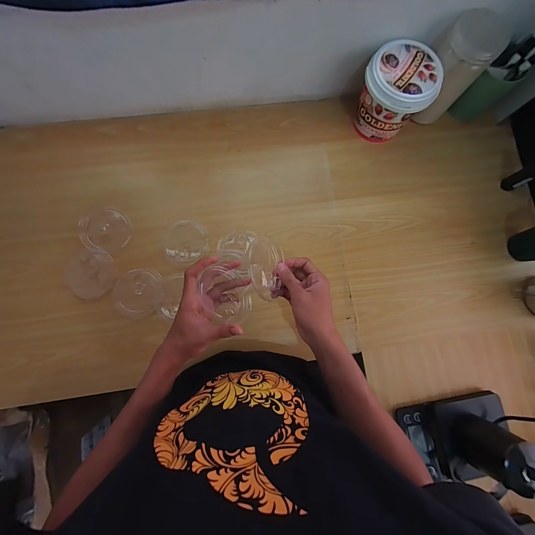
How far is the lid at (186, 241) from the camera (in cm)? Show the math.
Edge pixels: (186, 220), (186, 267)
Physical size: about 9.2 cm
Size in the image = 267 - 220 = 47 px
Focal length: about 260 px
Depth = focal length * physical size / size in the image = 260 * 9.2 / 47 = 50.9 cm
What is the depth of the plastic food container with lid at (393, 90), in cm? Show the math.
Edge pixels: (390, 41), (390, 138)
Physical size: about 19.3 cm
Size in the image = 138 - 41 = 97 px
Depth = focal length * physical size / size in the image = 260 * 19.3 / 97 = 51.7 cm
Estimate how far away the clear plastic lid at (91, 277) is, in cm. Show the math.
Edge pixels: (64, 274), (116, 274)
Physical size: about 9.8 cm
Size in the image = 116 - 64 = 52 px
Depth = focal length * physical size / size in the image = 260 * 9.8 / 52 = 49.0 cm
